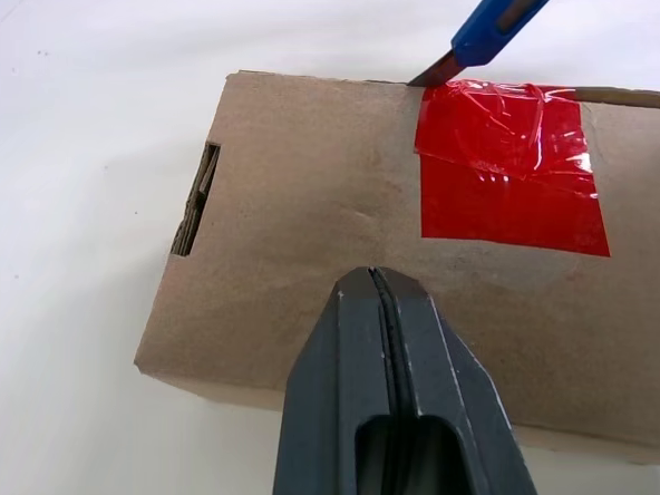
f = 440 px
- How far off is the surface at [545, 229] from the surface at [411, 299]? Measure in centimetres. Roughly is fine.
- approximately 5 centimetres
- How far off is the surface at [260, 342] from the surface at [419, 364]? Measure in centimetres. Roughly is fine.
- approximately 4 centimetres
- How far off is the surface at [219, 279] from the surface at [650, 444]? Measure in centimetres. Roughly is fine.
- approximately 10 centimetres
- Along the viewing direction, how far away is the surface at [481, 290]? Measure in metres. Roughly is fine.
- approximately 0.10 metres
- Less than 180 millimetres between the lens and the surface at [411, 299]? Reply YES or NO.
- YES
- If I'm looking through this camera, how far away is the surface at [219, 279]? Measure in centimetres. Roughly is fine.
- approximately 10 centimetres
